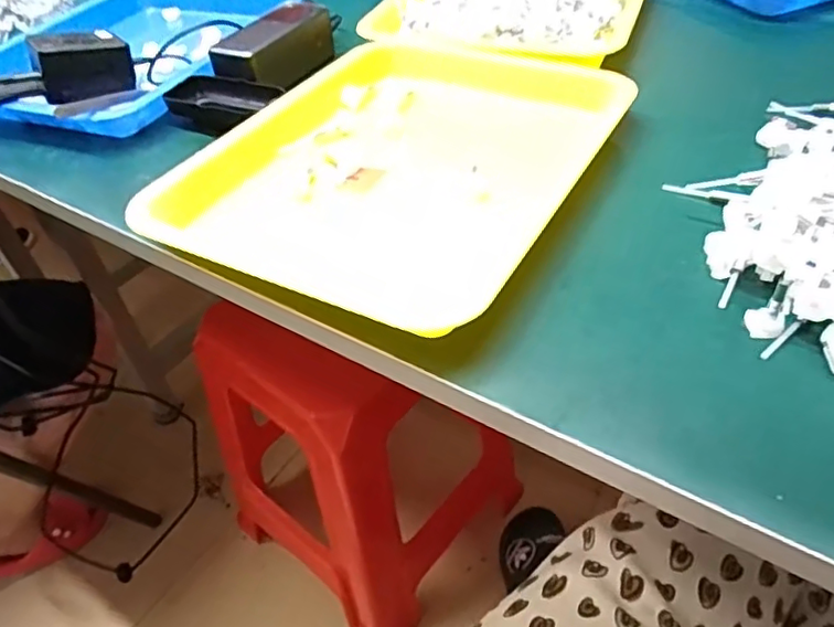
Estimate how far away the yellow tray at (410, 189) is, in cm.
47.9
